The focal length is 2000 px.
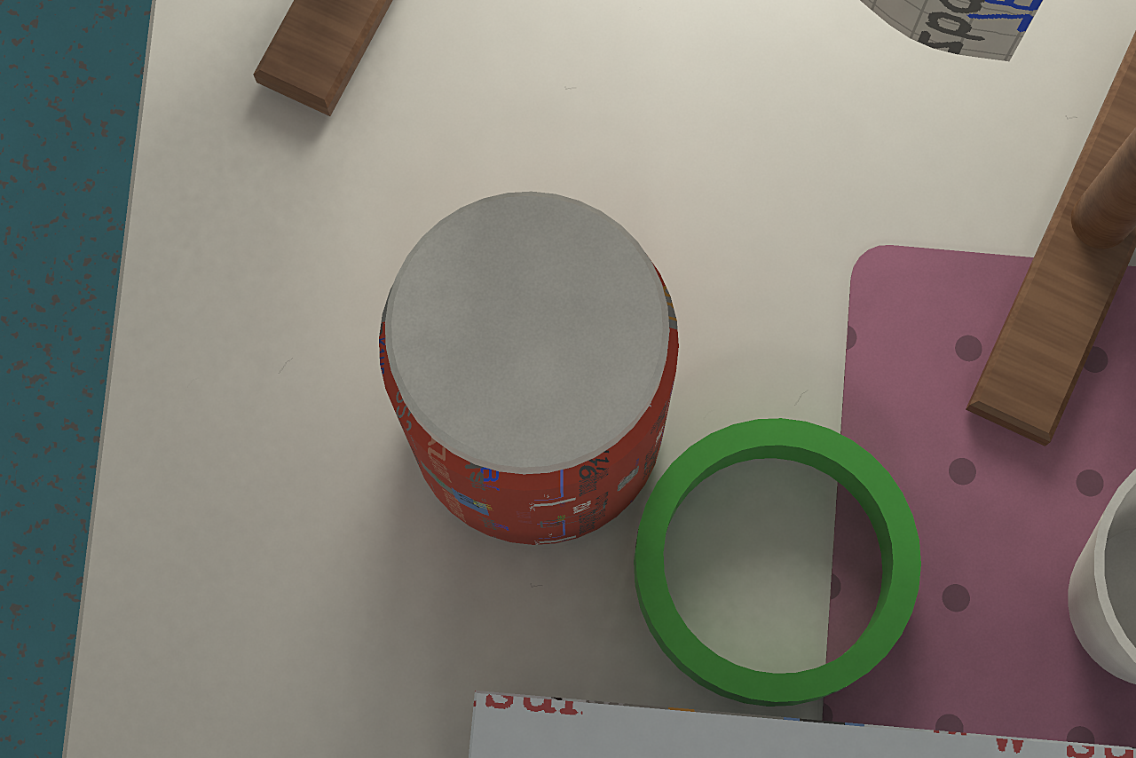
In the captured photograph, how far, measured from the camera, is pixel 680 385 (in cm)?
70.2

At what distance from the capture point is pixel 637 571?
661 mm

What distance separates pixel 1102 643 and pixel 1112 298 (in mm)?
131

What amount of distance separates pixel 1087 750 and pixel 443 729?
21.3cm

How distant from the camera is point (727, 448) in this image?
670 mm

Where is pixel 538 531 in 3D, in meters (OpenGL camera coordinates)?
(-0.010, -0.050, -0.654)

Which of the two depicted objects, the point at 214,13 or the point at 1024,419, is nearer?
the point at 1024,419

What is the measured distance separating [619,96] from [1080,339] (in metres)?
0.185

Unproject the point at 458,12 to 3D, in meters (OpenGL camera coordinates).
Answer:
(-0.040, 0.134, -0.733)

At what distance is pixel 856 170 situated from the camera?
28.30 inches

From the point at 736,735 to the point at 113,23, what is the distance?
958 millimetres

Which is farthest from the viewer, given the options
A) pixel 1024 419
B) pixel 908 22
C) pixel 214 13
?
pixel 214 13

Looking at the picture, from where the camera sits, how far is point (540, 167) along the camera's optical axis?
2.362 ft

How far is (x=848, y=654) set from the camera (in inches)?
25.76

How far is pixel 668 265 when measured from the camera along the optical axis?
711mm

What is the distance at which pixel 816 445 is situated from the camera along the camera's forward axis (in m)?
0.670

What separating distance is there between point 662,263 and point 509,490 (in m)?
0.160

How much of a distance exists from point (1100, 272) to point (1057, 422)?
0.056 metres

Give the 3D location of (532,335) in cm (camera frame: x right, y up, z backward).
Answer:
(-1.0, 1.2, -56.5)

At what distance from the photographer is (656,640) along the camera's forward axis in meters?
0.677

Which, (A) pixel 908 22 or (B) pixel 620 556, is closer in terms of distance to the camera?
(A) pixel 908 22

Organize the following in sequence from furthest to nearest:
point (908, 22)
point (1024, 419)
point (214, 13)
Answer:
1. point (214, 13)
2. point (1024, 419)
3. point (908, 22)
